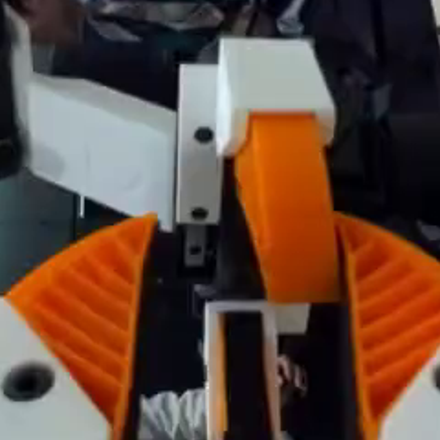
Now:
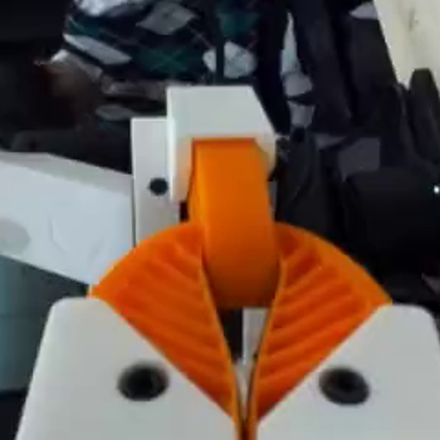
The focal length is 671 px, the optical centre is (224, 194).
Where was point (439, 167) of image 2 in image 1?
out of view
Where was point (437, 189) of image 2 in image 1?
out of view
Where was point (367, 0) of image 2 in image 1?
out of view
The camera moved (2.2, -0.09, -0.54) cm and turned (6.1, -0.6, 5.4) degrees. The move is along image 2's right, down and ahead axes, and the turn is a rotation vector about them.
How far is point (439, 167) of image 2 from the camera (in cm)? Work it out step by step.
In image 1: out of view, so can't triangulate
Estimated depth ≈ 43.4 cm
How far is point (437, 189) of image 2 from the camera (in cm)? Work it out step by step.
In image 1: out of view, so can't triangulate
Estimated depth ≈ 42.5 cm
